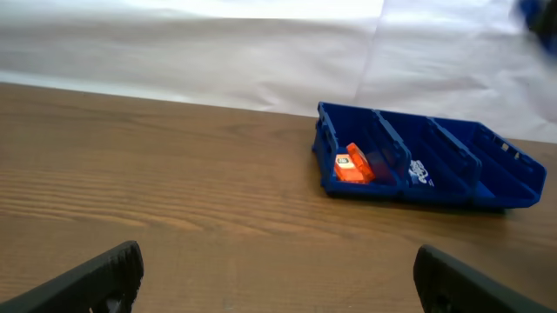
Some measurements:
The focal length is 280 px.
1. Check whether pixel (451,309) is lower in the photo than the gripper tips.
yes
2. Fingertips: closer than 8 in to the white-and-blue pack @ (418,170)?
no
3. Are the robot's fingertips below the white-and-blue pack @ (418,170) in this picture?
yes
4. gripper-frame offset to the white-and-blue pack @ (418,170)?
7.9 in right, 5.3 in down and 12.4 in forward
